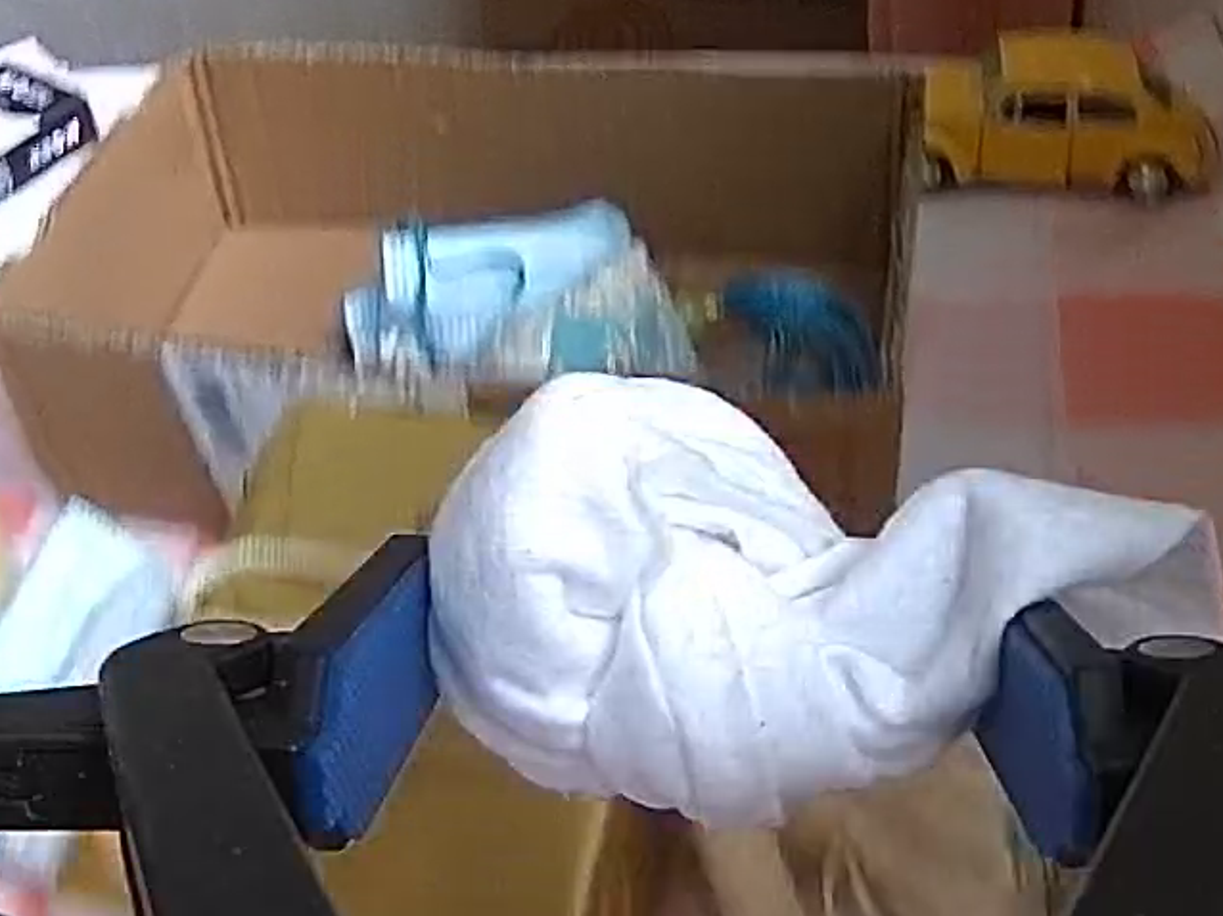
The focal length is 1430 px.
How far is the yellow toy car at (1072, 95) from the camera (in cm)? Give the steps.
True size: about 5.1 cm
Edges: (1067, 186), (1076, 33)
Size in pixels = sqrt((1076 - 1067)^2 + (186 - 33)^2) = 153 px
Distance = focal length * true size / size in pixels = 1430 * 5.1 / 153 = 47.7 cm
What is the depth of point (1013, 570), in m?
0.122
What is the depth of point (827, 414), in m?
0.291
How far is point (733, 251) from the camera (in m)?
0.426
